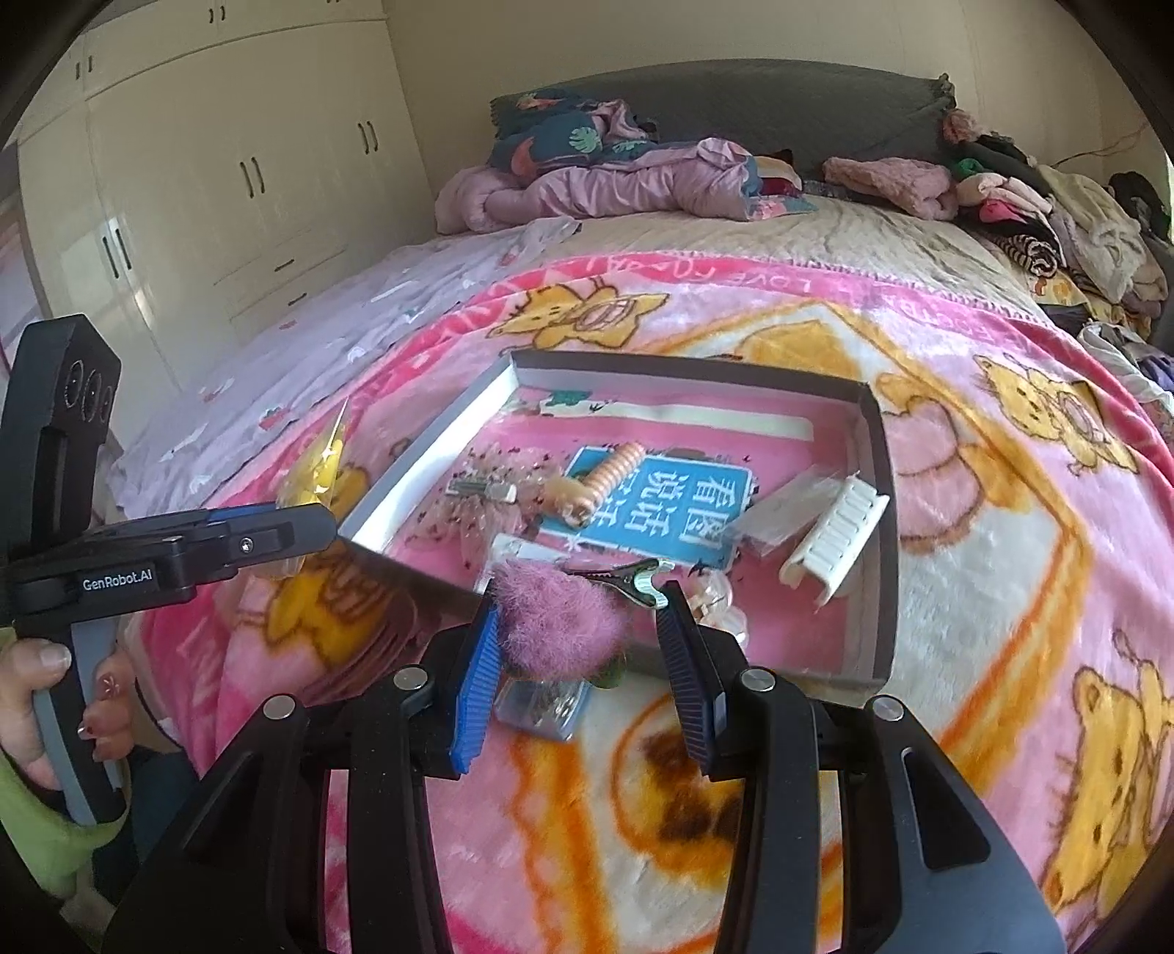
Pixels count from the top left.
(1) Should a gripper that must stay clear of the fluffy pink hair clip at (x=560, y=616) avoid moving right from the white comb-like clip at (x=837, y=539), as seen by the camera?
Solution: no
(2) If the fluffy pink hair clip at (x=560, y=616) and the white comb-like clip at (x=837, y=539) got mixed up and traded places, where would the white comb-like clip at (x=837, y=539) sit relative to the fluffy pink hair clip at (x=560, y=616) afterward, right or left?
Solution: left
